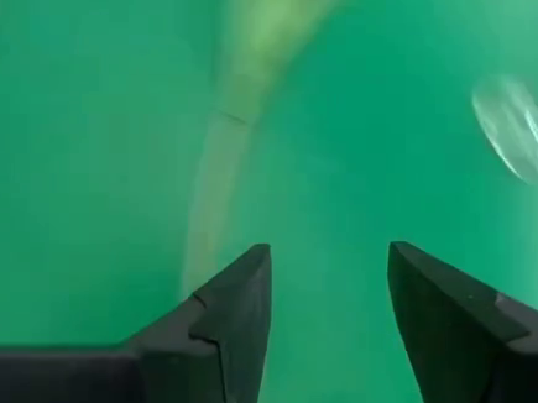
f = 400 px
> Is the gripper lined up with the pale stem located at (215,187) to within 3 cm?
no
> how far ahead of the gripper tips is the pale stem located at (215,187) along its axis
about 7.9 cm
